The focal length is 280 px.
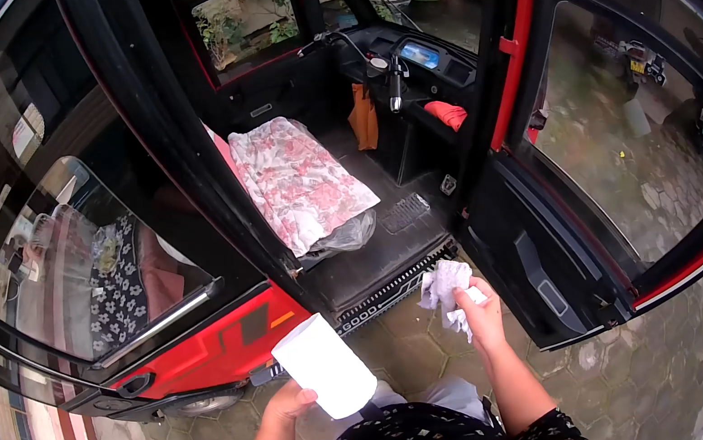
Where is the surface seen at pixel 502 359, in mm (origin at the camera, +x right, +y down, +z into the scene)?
(212, 196, 312)

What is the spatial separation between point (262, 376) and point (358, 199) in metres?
0.74

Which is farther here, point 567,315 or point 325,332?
point 567,315

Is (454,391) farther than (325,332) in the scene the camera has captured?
Yes

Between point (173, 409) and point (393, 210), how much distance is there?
1354 mm

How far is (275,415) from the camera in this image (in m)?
0.32

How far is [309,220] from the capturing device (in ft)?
2.88

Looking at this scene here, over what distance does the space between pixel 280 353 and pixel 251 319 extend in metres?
0.29

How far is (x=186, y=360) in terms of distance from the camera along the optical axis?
20.79 inches

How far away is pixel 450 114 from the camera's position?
855 mm

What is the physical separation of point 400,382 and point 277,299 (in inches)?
33.35

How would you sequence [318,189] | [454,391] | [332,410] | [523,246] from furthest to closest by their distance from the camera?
1. [318,189]
2. [523,246]
3. [454,391]
4. [332,410]

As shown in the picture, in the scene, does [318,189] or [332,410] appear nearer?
[332,410]

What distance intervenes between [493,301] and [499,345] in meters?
0.07

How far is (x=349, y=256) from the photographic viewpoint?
45.30 inches

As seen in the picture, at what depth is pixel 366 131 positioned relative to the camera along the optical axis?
117.1 cm

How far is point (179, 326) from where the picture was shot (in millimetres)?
482

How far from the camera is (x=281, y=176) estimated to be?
103.2 centimetres

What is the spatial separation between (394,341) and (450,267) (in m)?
0.93

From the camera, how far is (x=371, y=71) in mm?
949

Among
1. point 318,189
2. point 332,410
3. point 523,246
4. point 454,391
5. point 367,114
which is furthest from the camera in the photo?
point 367,114

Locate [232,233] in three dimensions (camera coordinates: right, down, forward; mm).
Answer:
(-181, 20, 396)

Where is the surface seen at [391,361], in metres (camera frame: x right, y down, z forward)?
(0.186, 0.657, 1.172)
